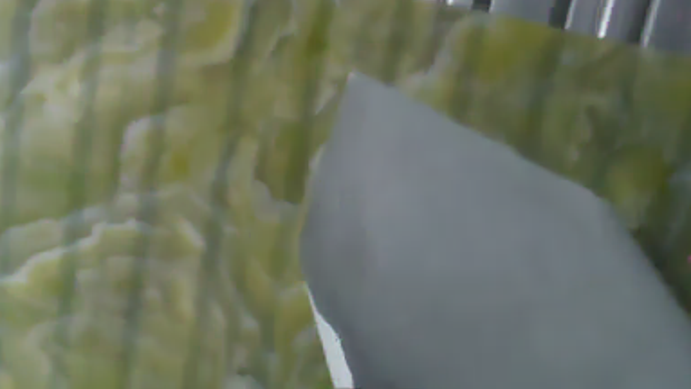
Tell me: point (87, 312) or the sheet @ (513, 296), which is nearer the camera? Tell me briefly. The sheet @ (513, 296) is closer to the camera.
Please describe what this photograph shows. The photograph shows a close view of a plain grey, angular-edged shape in front of a mottled yellow-green and whitish surface with faint darker stripes, with a ribbed, metallic-looking area along the upper right edge.
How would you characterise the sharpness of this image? The image is blurry and lacks fine detail.
